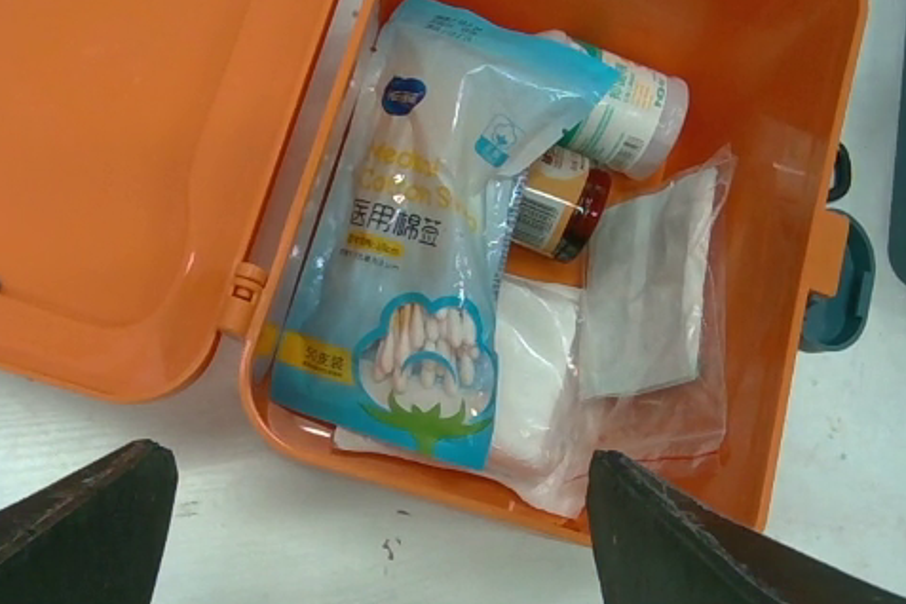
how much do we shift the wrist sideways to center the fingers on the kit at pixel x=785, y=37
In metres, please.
Right 0.141 m.
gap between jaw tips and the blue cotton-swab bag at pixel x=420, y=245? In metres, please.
0.167 m.
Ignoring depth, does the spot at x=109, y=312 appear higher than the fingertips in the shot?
Yes.
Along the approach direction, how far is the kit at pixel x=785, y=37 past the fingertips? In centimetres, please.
20.0 cm.
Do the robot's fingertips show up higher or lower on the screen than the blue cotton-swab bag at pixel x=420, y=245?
Lower.
